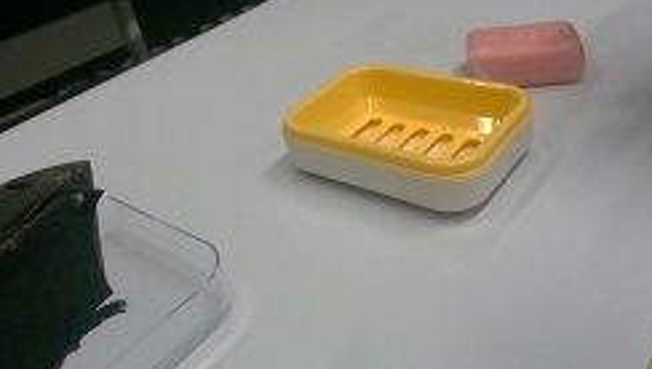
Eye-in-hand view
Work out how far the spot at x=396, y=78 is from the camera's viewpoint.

~37.8 cm

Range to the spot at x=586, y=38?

~45.3 cm

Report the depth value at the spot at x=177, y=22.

~203.0 cm

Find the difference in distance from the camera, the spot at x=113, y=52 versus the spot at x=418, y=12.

~137.1 cm

